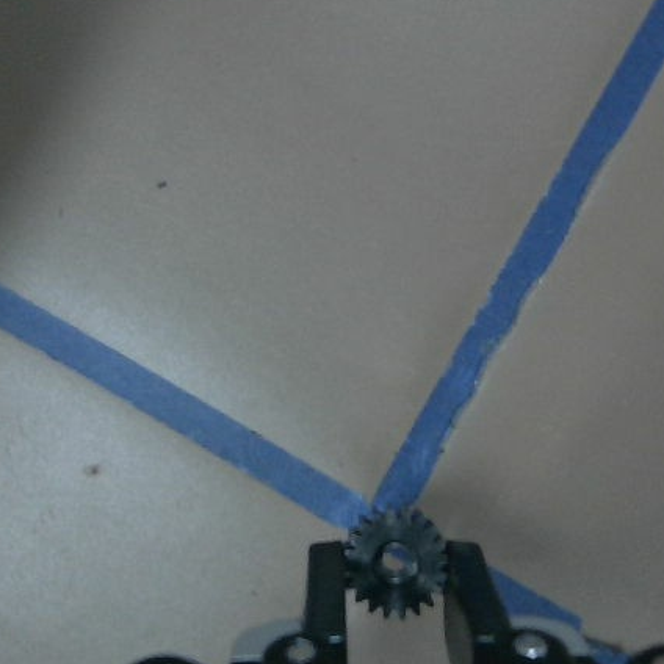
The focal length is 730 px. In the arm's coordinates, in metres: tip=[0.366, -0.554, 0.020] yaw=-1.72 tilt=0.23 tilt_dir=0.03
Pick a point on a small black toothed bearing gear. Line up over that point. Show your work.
Small black toothed bearing gear: at (393, 550)
Going straight down, the gripper lands at: (393, 589)
Offset right in the image ≈ 0.000 m
Offset up in the image ≈ 0.010 m
Image right, in the arm's axes = (cos(yaw), sin(yaw)) = (cos(-1.72), sin(-1.72)) = (-0.149, -0.989)
Image up, in the arm's axes = (-sin(yaw), cos(yaw)) = (0.989, -0.149)
Move = offset right · image right + offset up · image up = 0.000 · (-0.149, -0.989) + 0.010 · (0.989, -0.149) = (0.010, -0.001) m
New position = tip + move = (0.366, -0.554) + (0.010, -0.001) = (0.376, -0.555) m
Distance to move = √(0.010² + (-0.001)²) = 0.010 m
Lined up to begin with (within 0.02 m)? 0.010 < 0.02, so yes
